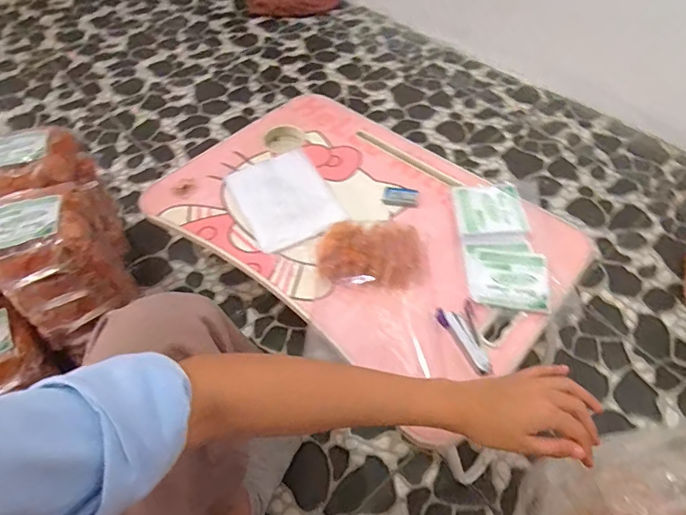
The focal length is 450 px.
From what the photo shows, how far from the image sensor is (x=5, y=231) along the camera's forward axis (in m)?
0.61

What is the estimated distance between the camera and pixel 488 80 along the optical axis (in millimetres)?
1266

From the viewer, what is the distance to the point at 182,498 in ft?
1.44

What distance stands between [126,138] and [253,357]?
3.278 ft

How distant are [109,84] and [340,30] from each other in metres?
0.70

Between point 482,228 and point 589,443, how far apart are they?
1.022ft

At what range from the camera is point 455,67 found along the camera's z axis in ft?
4.31

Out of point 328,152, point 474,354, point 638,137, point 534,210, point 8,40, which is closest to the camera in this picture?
point 474,354

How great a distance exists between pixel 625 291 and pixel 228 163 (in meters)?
0.77

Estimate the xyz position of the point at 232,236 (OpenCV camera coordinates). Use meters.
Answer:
(-0.157, -0.030, 0.661)

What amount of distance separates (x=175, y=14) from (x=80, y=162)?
90.9cm

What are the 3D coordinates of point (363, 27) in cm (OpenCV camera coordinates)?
(6.7, -73.3, 144.7)

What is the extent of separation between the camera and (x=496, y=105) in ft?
3.95

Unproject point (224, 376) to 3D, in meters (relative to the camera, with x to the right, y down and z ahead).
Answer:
(-0.078, 0.080, 0.309)

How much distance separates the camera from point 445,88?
1.26 meters

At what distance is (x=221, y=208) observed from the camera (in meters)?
0.69

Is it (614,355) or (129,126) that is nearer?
(614,355)

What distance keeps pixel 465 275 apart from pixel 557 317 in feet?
1.10

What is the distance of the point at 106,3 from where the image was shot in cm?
146.0

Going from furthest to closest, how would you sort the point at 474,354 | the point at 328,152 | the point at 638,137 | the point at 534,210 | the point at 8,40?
1. the point at 8,40
2. the point at 638,137
3. the point at 328,152
4. the point at 534,210
5. the point at 474,354

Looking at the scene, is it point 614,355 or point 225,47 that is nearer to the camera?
point 614,355

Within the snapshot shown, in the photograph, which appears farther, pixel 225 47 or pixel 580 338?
pixel 225 47

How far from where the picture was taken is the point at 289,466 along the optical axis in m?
0.69
